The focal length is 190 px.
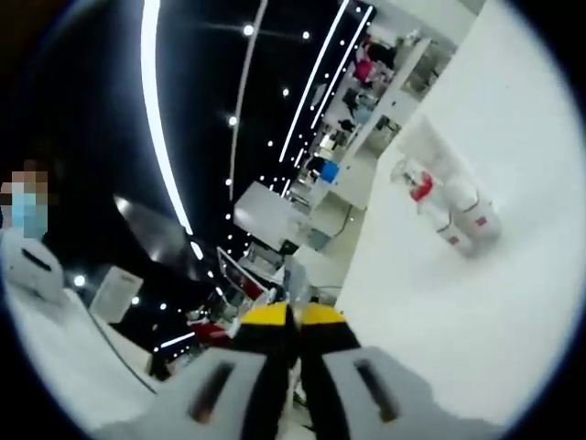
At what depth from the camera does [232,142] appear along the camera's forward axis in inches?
125.06

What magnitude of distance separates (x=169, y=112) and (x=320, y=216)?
314.4 centimetres

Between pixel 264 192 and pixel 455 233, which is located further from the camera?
pixel 264 192

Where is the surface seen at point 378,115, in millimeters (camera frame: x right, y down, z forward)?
(1082, -1317, 2041)

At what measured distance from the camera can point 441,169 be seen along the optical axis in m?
0.173

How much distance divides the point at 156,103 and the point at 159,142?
0.459m

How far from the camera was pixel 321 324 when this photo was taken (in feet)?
0.271

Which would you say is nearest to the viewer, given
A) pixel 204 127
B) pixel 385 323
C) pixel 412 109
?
pixel 385 323

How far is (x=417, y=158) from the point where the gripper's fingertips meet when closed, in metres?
0.193

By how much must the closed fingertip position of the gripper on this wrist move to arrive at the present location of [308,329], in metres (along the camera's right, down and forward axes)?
(-0.005, -0.003, -0.049)

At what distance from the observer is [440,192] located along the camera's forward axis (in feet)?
0.633

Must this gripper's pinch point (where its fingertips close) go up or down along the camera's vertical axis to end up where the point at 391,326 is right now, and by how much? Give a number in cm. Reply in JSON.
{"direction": "down", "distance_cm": 14.1}

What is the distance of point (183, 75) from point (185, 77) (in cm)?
4.4

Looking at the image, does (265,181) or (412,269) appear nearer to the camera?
(412,269)

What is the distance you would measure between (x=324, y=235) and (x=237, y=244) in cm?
255.7

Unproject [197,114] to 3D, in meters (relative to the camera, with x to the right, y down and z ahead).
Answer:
(-1.338, -1.428, 2.123)

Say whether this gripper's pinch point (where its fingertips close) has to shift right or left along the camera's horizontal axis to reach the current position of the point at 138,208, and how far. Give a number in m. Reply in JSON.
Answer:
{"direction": "left", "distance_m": 0.528}

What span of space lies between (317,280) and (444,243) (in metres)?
1.879

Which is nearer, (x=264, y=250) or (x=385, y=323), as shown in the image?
(x=385, y=323)

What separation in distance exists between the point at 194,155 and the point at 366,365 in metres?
3.205

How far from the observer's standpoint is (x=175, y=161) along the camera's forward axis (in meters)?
2.315

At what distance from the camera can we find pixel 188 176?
108.97 inches

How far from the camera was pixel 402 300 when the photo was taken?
0.954 ft

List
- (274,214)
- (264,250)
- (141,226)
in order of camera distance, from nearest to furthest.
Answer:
(141,226), (274,214), (264,250)

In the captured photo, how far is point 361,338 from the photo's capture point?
327mm

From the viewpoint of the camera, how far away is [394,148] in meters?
0.823

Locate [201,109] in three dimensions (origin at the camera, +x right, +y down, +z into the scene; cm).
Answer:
(-128.6, -150.4, 213.9)
